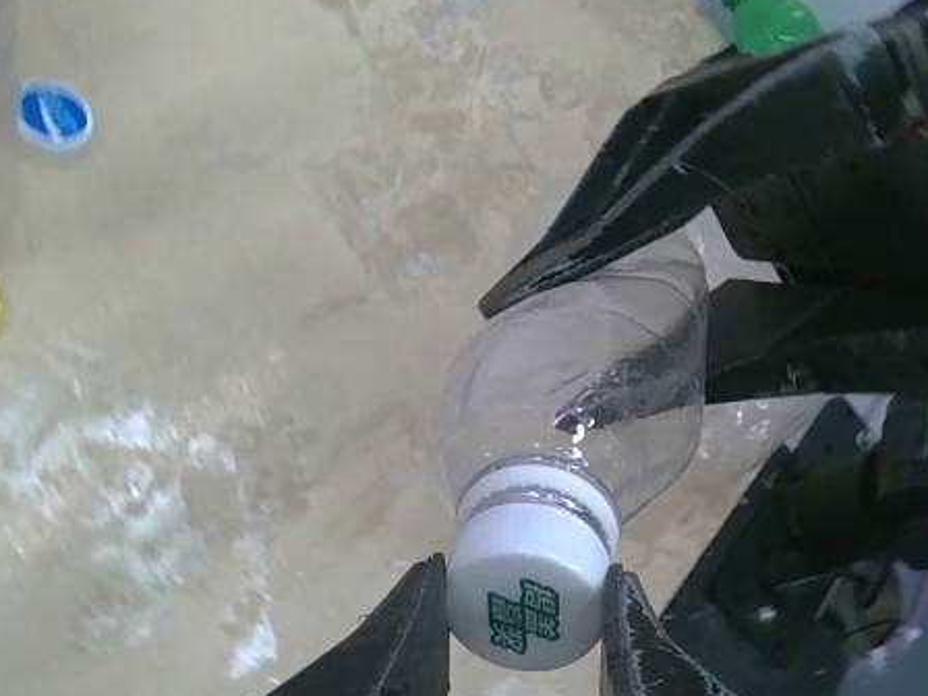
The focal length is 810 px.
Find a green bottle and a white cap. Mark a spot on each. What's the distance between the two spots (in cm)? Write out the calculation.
Green bottle: pixel (773, 23), depth ≈ 59.5 cm
White cap: pixel (529, 562), depth ≈ 13.4 cm
Difference across the image ≈ 36.8 cm
Depth difference = 59.5 - 13.4 = 46.1 cm
Distance = √(difference across the image² + depth difference²) = √(36.8² + 46.1²) = 59.0 cm
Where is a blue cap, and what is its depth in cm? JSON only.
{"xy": [54, 119], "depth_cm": 32.6}
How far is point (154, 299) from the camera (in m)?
0.343
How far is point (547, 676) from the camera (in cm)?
39.8
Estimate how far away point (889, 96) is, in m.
0.157
